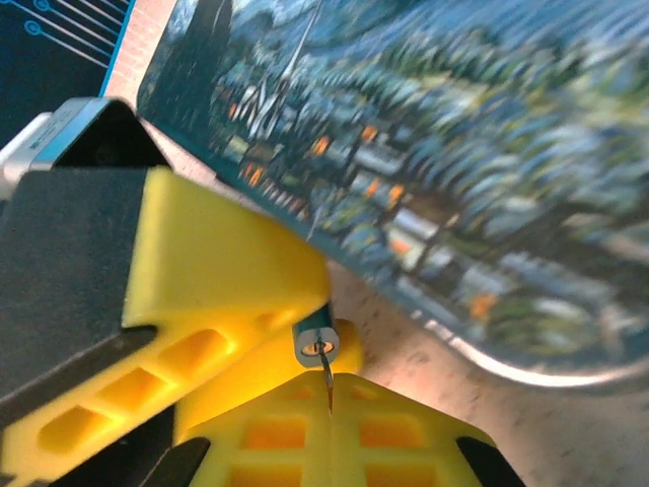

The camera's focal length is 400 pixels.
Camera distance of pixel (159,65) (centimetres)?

13.6

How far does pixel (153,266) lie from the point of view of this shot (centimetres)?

6.0

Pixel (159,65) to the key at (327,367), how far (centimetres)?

11.6

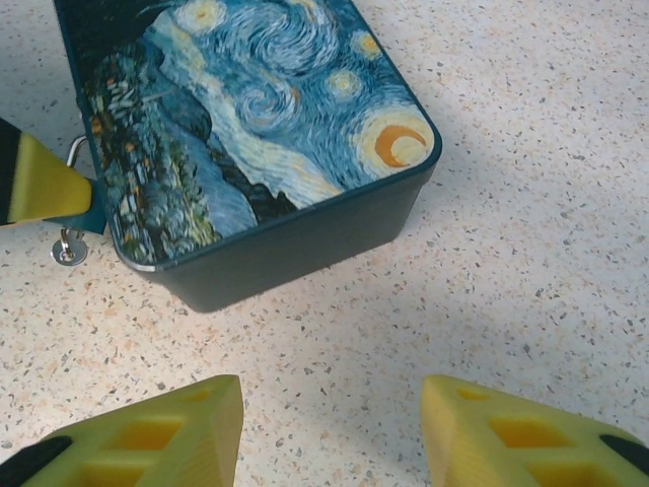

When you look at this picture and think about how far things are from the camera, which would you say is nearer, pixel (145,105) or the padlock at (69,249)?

pixel (145,105)

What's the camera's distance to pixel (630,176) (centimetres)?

24.1

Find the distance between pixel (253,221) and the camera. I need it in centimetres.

14.2

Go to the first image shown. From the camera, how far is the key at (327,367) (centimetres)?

9.4

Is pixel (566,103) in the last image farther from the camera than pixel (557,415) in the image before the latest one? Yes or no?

yes

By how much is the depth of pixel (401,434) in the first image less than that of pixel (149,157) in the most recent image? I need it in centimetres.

7.8

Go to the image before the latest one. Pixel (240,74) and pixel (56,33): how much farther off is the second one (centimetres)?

46.8

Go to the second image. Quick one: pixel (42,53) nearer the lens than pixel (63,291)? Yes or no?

no

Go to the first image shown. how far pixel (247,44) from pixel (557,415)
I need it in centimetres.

11.8

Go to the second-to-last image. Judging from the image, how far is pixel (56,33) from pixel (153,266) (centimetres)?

69.2

